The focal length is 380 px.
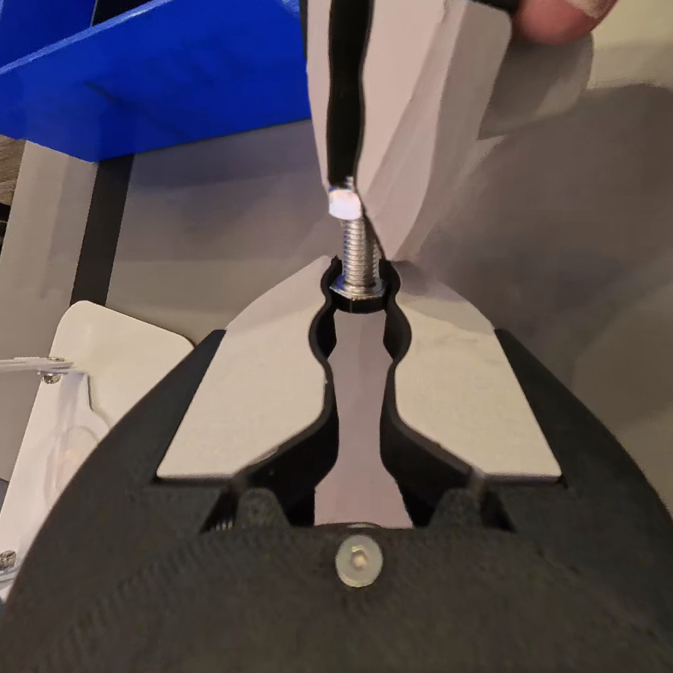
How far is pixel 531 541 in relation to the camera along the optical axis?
57 mm

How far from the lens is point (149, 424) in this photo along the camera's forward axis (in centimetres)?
7.5

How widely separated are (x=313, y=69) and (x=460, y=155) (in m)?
0.058

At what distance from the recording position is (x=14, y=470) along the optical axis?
1.109 feet

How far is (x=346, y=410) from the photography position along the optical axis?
0.204 m

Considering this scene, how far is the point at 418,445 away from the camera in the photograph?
69 millimetres

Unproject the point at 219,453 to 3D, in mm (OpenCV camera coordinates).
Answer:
(-19, 19, 70)

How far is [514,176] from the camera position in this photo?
168 millimetres

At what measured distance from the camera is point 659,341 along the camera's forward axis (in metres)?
0.140

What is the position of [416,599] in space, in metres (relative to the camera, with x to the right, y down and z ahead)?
(0.010, 0.031, 0.049)

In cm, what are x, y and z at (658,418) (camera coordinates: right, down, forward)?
(12.2, 3.0, 14.0)

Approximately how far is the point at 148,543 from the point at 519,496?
0.055 m

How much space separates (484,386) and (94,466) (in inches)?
2.82

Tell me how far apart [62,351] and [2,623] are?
32.2cm

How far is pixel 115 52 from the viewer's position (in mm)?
175

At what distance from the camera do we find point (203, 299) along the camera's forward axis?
0.260 meters

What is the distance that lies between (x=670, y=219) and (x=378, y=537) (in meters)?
0.170
